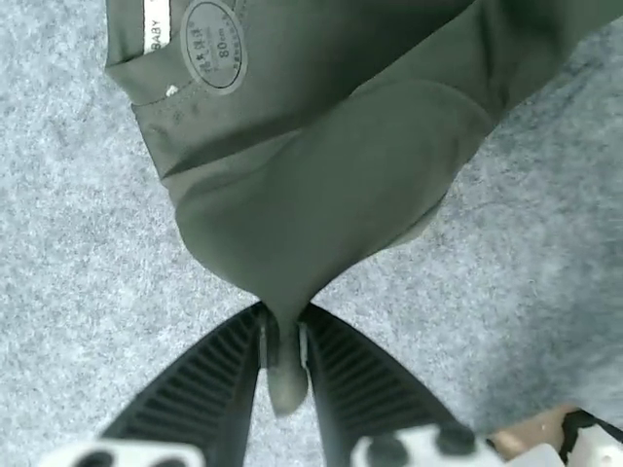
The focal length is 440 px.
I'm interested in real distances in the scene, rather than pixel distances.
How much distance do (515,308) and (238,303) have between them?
0.12 meters

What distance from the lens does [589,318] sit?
0.18m

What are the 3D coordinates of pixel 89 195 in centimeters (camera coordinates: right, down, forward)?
(-8.5, -1.4, 17.7)

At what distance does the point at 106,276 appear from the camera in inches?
7.63

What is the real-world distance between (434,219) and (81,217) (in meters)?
0.14

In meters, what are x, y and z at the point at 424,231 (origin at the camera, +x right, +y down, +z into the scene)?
(0.046, 0.001, 0.169)

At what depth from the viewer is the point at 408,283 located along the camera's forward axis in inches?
6.93

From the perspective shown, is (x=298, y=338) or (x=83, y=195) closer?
(x=298, y=338)

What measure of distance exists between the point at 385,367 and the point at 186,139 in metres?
0.10

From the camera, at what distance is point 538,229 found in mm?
166

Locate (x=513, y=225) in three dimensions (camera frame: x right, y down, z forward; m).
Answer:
(0.079, -0.002, 0.166)

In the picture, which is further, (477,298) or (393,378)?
(477,298)

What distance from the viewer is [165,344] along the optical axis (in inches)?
8.18

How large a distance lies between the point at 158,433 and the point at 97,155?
0.12 metres

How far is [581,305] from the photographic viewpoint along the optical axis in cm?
17.5

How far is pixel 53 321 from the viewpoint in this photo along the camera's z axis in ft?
0.67

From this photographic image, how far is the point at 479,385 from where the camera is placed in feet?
0.62

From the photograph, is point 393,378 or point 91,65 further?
point 91,65

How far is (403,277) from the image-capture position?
175 millimetres

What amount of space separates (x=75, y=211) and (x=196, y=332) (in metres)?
0.07

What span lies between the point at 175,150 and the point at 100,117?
3.3cm
